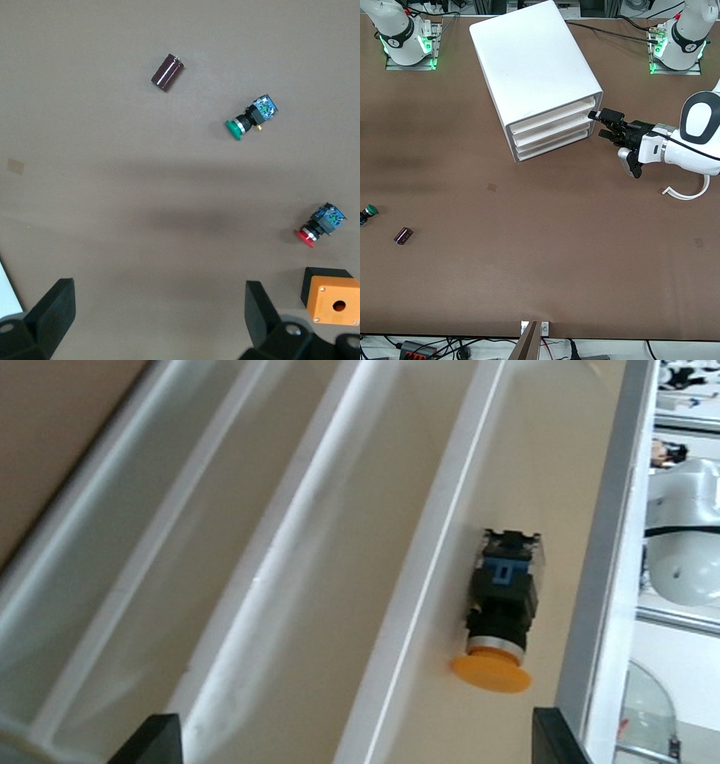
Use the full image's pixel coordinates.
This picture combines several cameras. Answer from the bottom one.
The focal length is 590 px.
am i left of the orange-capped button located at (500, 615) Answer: yes
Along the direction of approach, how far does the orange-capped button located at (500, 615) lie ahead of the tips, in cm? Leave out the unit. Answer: 11.9
